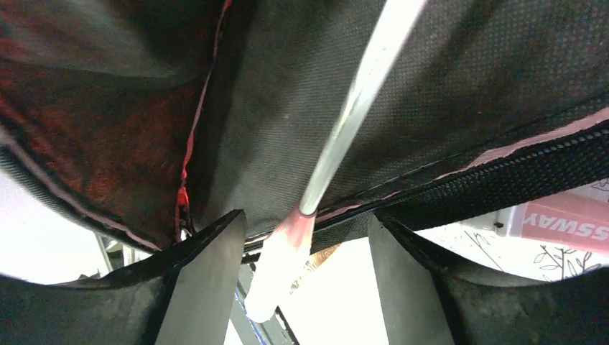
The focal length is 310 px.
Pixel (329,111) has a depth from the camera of 14.4cm.
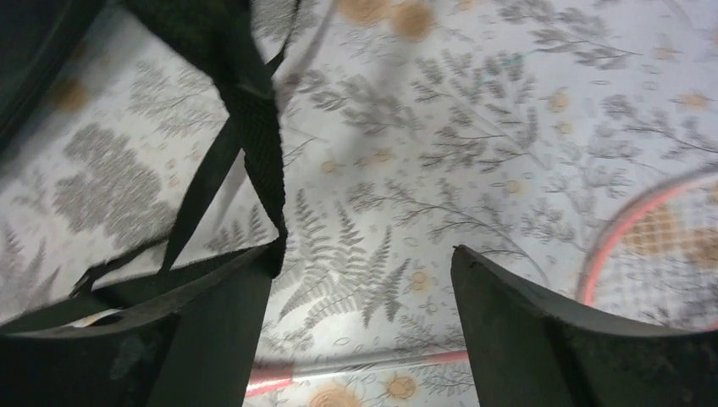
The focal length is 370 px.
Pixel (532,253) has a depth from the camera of 26.2cm.
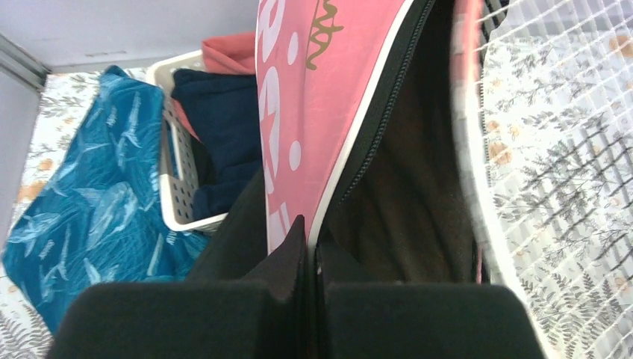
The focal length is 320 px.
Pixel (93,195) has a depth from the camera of 35.2cm.
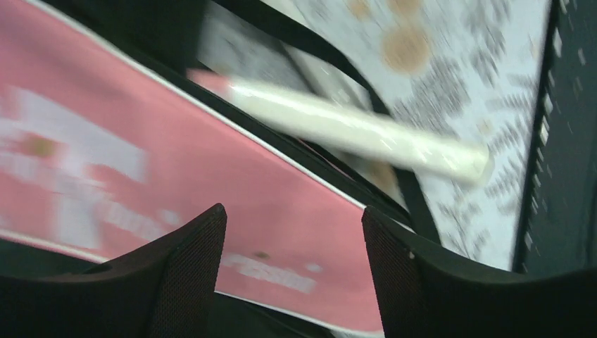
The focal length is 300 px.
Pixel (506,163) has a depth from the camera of 25.2cm.
